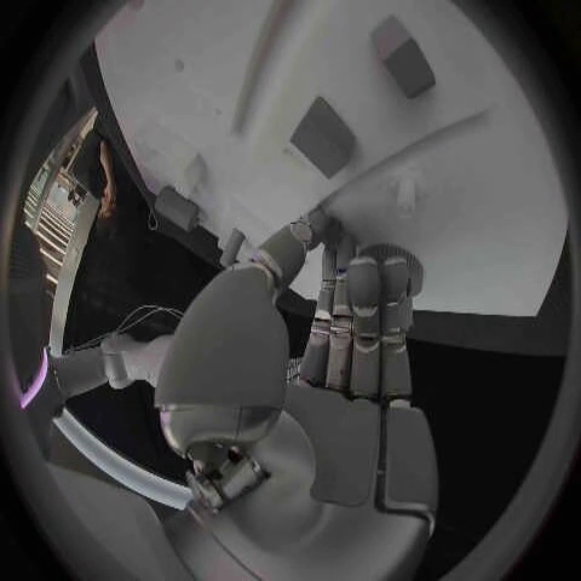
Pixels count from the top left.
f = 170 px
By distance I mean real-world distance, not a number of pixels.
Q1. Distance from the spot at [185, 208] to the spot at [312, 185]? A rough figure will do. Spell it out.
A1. one hundred eighty-four millimetres

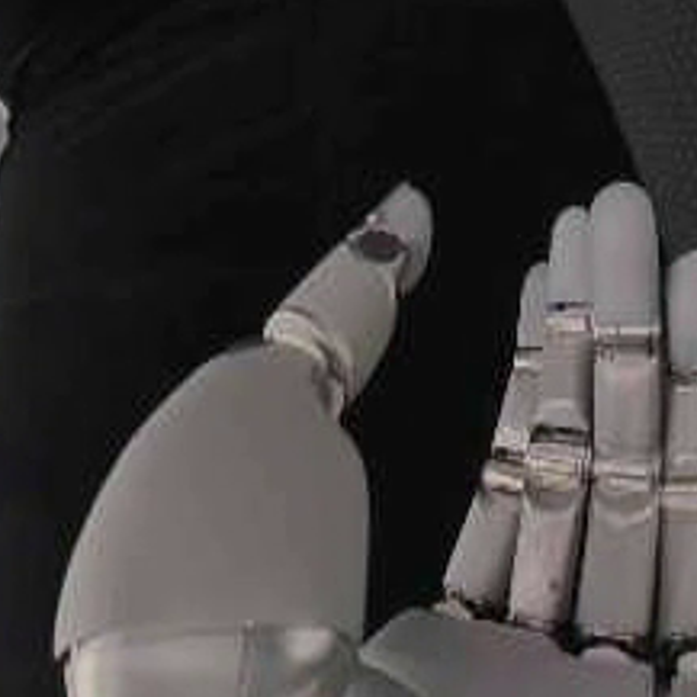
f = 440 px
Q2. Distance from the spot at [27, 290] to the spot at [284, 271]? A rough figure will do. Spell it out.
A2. eight hundred five millimetres

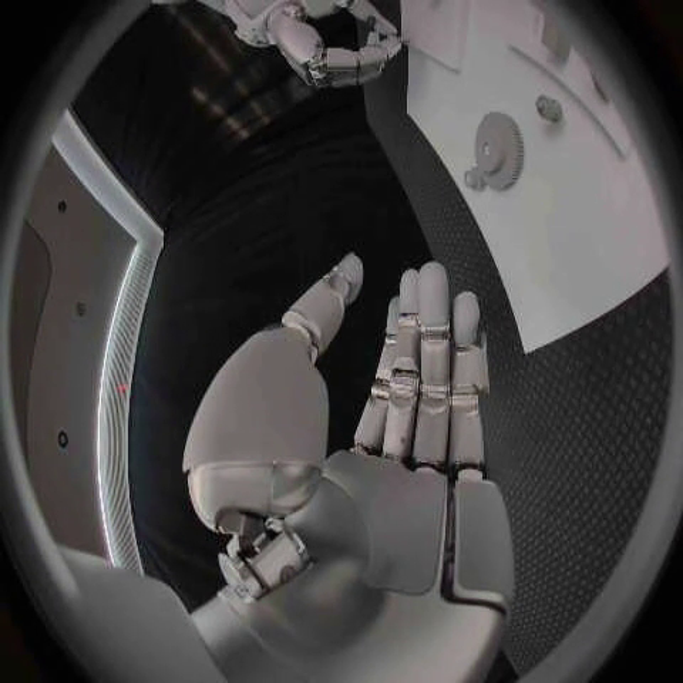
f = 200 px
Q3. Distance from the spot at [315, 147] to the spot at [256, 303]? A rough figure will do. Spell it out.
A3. nine hundred fifty millimetres

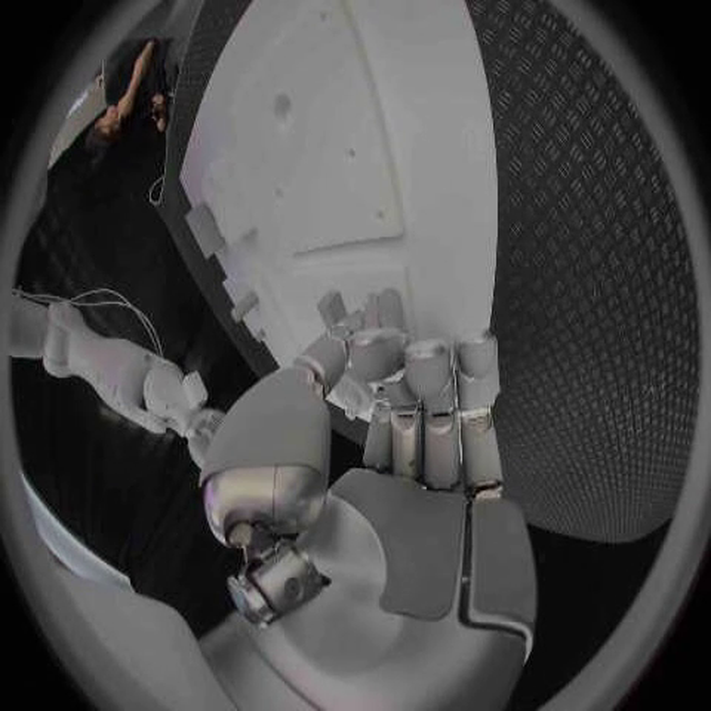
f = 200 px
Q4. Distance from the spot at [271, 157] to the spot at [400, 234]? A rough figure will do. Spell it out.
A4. one hundred millimetres

